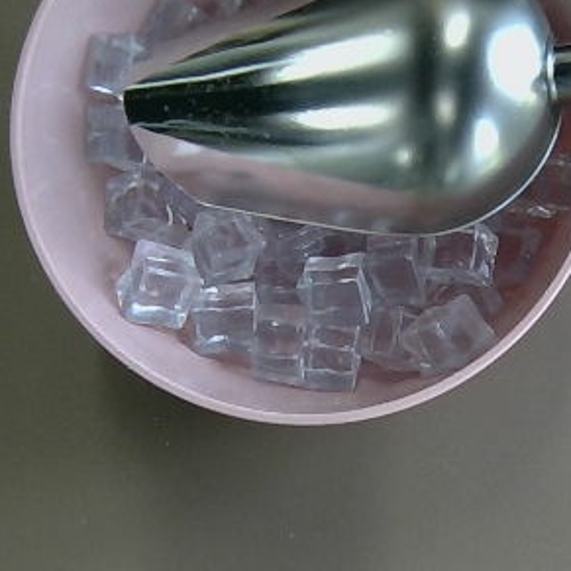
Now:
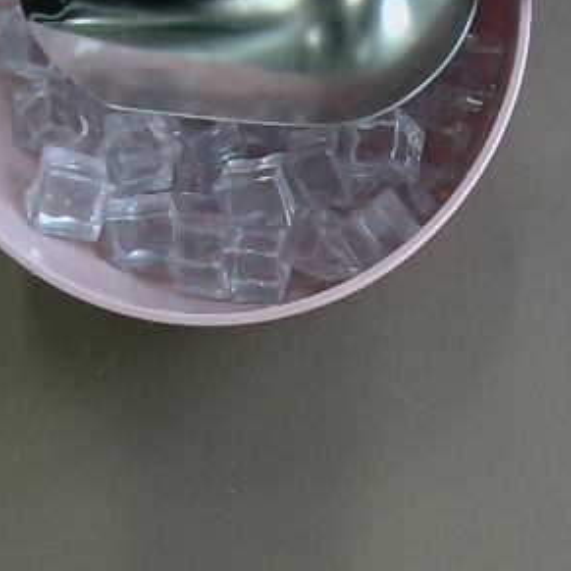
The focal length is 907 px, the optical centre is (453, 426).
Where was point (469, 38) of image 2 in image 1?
[550, 160]
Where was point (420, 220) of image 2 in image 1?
[490, 321]
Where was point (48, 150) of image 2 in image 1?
[142, 243]
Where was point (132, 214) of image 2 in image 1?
[214, 305]
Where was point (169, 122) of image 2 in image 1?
[256, 220]
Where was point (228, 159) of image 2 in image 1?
[309, 256]
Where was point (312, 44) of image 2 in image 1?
[403, 162]
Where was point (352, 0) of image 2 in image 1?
[445, 124]
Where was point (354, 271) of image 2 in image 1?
[423, 368]
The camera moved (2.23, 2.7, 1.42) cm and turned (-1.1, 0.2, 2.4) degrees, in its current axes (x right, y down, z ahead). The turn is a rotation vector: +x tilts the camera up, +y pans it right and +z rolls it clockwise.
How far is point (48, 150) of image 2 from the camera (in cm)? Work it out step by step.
Match in image 1: (142, 243)
Lens distortion: small
Corrected for the turn = (142, 243) rotated by (1.1, -0.2, -2.4) degrees = (129, 238)
Shift in y = 238 - 150 = 88 px
Pixels from centre = 238 - 426 = -188 px
Depth = (focal length * move down - pixels from centre * move ahead) / shift = (907 * 2.7 - (-188) * 1.42) / 88 = (2448.9 - (-266.96)) / 88 = 2715.86 / 88 = 30.9 cm
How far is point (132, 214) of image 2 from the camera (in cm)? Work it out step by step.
Match in image 1: (214, 305)
Lens distortion: small
Corrected for the turn = (214, 305) rotated by (1.1, -0.2, -2.4) degrees = (205, 297)
Shift in y = 297 - 214 = 83 px
Pixels from centre = 297 - 426 = -129 px
Depth = (focal length * move down - pixels from centre * move ahead) / shift = (907 * 2.7 - (-129) * 1.42) / 83 = (2448.9 - (-183.18)) / 83 = 2632.08 / 83 = 31.7 cm
